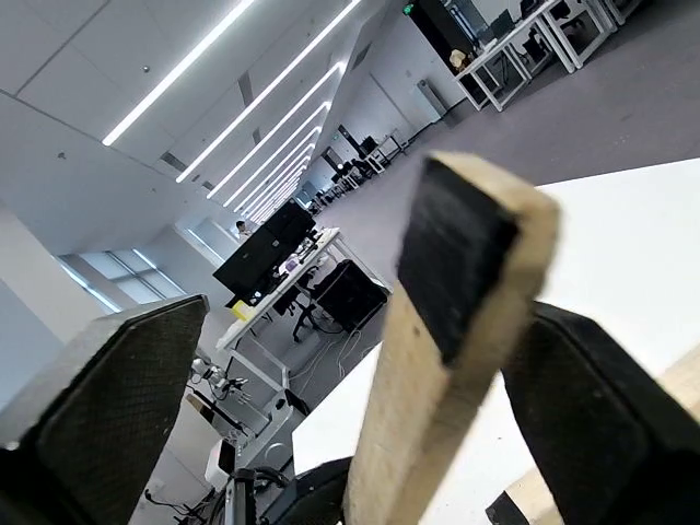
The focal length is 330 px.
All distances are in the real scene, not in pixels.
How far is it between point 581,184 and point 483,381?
0.631 m

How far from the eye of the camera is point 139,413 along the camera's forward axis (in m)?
0.066

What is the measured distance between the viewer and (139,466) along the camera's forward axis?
65 millimetres

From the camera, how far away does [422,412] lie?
6.9cm

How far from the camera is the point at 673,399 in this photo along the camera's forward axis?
0.051m

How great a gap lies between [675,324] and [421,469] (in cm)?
34.2

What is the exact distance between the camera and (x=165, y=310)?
3.06 inches

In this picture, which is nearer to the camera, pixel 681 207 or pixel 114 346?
pixel 114 346

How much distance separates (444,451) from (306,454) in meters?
0.590

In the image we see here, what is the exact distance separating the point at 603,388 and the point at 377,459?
6.6 cm

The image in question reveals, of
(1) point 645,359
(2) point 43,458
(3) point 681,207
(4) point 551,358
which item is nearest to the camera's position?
(2) point 43,458

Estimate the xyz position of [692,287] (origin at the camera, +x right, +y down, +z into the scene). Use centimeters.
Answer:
(31.5, 0.3, 29.9)

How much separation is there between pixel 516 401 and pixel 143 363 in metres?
0.081

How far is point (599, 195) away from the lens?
1.613 ft

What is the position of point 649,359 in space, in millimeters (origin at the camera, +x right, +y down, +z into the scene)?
(261, 65, 286)

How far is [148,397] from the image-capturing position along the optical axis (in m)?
0.069

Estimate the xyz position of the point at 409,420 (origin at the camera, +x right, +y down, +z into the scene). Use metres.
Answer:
(0.014, 0.031, 0.075)

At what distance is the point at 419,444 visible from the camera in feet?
0.240

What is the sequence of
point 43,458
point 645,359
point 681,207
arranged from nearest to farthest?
point 43,458
point 645,359
point 681,207

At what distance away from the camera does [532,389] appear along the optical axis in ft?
0.233

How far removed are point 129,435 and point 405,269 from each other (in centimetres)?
6.3

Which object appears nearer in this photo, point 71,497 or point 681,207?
point 71,497
